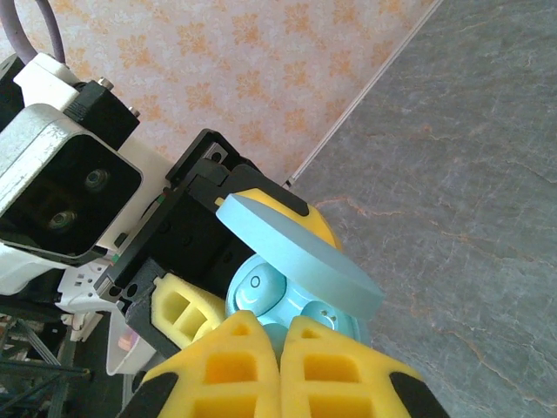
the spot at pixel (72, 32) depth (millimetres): 509
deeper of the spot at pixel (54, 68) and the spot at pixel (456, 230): spot at pixel (456, 230)
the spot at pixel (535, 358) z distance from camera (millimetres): 293
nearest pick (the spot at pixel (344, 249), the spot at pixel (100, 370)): spot at pixel (344, 249)
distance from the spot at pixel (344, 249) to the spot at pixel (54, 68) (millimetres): 436
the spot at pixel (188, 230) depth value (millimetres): 162
